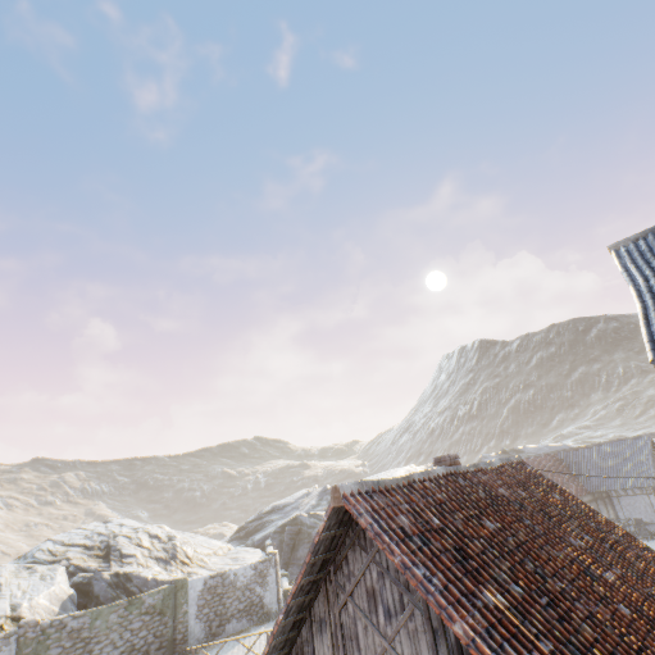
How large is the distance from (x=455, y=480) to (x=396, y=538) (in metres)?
3.26

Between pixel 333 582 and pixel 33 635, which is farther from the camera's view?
pixel 33 635

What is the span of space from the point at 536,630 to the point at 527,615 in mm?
179

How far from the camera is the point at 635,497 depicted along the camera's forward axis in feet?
91.9

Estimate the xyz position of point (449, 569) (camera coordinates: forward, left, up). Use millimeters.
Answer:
(6351, -1865, -3623)

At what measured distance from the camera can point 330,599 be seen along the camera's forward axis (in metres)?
7.84

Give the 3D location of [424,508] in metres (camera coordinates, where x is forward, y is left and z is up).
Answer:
(7.68, -1.82, -3.28)

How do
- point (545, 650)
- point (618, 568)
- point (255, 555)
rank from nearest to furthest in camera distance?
point (545, 650) → point (618, 568) → point (255, 555)

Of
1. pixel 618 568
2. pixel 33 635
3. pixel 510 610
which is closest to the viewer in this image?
pixel 510 610

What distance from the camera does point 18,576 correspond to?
22.4m

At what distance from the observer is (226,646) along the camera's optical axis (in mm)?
21421

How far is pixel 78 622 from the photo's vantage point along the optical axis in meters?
19.3

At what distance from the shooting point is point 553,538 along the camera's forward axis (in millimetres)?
8474

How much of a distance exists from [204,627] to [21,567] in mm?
10197

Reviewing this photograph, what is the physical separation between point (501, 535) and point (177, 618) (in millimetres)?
20353

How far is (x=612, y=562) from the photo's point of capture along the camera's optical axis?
334 inches

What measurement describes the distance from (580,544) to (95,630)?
2081cm

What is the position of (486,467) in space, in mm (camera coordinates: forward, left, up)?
(10734, -4184, -3601)

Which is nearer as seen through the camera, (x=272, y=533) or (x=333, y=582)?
(x=333, y=582)

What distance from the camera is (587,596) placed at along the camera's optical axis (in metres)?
7.02

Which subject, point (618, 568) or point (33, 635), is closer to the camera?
point (618, 568)

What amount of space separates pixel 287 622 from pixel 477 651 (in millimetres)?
3951

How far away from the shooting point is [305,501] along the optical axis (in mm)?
43849
